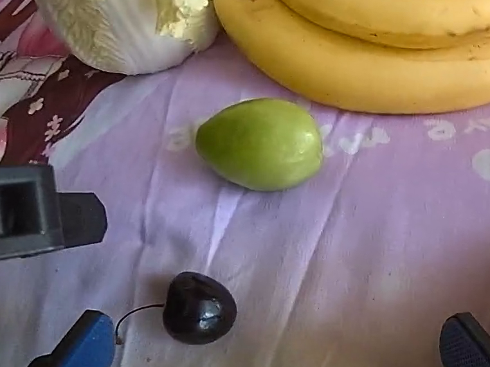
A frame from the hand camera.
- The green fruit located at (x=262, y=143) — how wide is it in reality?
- 0.052 metres.
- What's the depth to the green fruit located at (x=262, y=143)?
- 0.153 metres.
